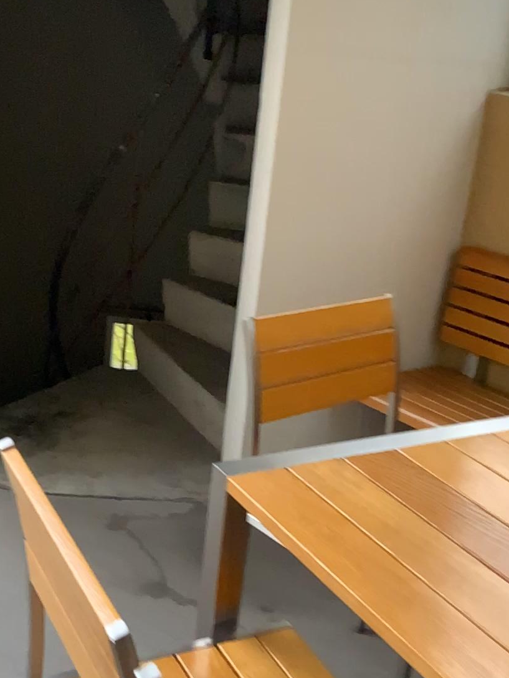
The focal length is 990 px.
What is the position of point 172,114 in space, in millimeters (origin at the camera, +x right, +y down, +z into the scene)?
(-338, -930, 4065)

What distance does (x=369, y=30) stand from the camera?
2.68m

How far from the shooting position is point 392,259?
119 inches

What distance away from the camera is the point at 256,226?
2.73 m

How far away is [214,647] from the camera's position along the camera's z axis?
1650 mm

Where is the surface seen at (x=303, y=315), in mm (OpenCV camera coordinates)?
(105, -52, 2169)

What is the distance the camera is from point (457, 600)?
1.33 m

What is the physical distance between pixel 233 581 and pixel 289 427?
2.20 ft

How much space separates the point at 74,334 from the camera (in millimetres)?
3982

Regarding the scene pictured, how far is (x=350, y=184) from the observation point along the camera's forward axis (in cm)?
283

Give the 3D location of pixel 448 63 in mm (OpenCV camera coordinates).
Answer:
(564, -805, 2913)

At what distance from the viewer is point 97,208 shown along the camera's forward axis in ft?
12.8

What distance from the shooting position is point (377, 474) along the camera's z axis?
166 cm

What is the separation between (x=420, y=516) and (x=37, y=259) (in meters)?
2.63
